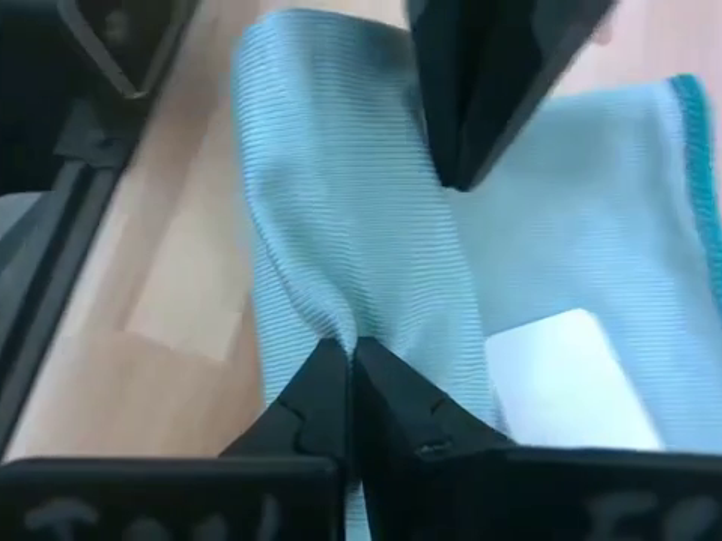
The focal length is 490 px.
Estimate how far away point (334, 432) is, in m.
0.065
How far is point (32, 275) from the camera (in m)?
0.157
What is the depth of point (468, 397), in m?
0.117
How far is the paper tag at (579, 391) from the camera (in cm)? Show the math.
True span ≈ 3.6 cm
Edge pixels: (503, 416), (626, 376)
Apparent span = √((626 - 503)² + (416 - 376)²) = 129 px
Depth = focal length · true span / apparent span = 490 · 3.6 / 129 = 13.7 cm
